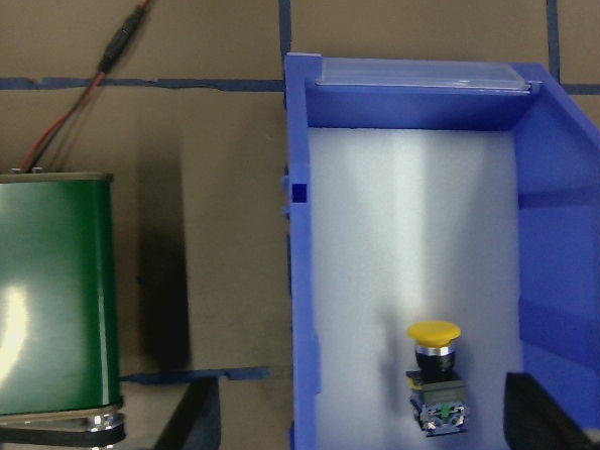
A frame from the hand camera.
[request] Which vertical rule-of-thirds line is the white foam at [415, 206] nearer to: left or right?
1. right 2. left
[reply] 1.
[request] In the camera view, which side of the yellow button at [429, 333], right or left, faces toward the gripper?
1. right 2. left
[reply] 2.
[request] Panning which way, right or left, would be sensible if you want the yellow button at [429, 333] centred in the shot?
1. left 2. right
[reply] 2.
